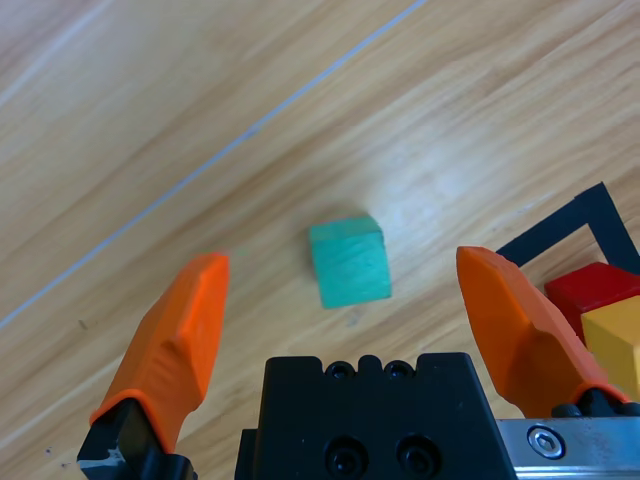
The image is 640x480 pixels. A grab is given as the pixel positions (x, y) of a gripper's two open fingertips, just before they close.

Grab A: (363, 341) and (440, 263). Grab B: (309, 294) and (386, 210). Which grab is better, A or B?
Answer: B

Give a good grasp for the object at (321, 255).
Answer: [[298, 263], [396, 244]]

